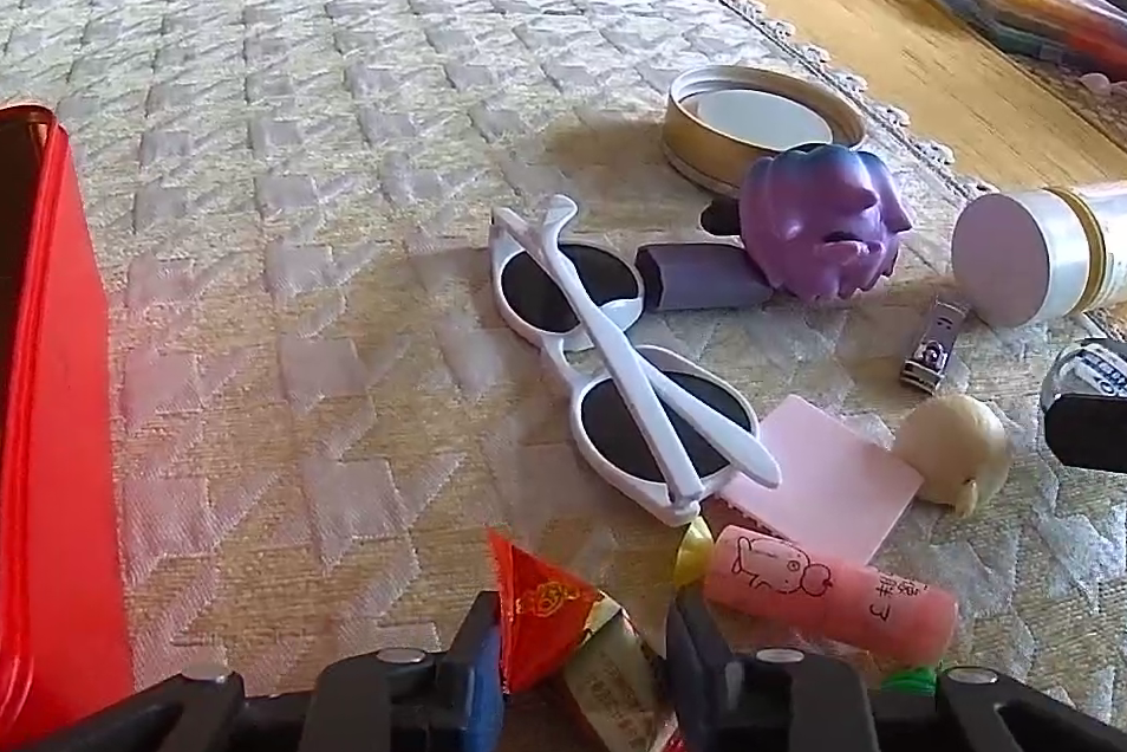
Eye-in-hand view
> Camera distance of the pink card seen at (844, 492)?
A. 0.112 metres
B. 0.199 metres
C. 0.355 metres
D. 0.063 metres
B
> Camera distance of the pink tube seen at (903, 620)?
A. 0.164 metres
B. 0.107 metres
A
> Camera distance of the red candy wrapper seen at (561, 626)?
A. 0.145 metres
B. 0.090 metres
A
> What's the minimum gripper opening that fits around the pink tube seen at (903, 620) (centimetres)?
1.5 centimetres.
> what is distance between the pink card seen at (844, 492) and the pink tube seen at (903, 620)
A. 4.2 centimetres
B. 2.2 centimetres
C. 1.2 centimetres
A
